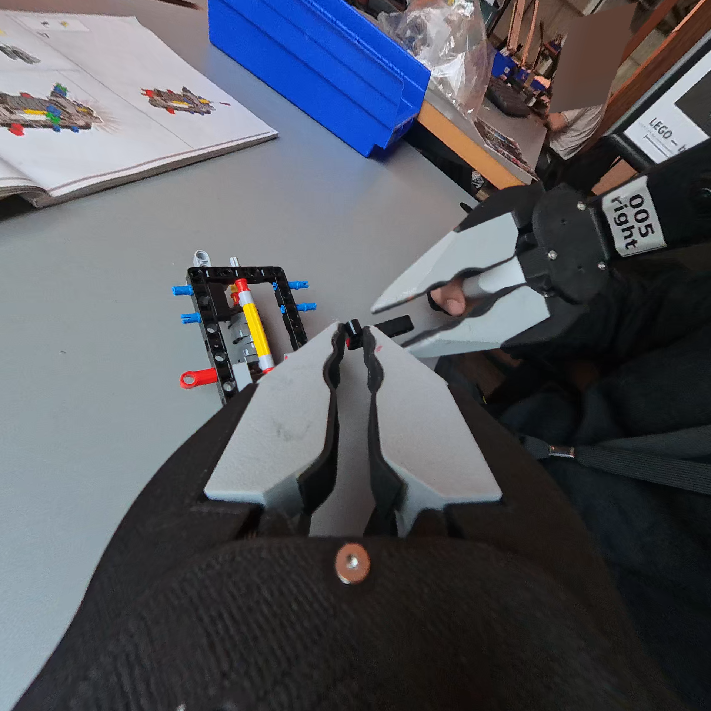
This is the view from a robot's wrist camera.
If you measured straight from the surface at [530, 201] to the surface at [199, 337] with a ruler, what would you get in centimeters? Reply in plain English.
21.9 cm
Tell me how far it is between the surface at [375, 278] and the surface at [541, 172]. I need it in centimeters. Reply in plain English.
Approximately 284.3 cm.
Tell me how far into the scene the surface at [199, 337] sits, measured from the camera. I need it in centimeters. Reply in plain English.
Somewhere near 18.5 cm.
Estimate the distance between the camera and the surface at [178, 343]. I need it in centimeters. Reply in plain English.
Roughly 17.8 cm.
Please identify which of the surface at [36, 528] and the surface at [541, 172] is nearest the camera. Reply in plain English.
It looks like the surface at [36, 528] is nearer.
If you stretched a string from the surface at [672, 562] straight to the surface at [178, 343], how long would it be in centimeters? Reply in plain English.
It comes to 30.2 cm.
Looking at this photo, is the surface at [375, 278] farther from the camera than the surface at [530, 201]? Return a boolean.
True
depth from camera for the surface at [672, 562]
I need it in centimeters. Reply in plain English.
16.1 cm, roughly.
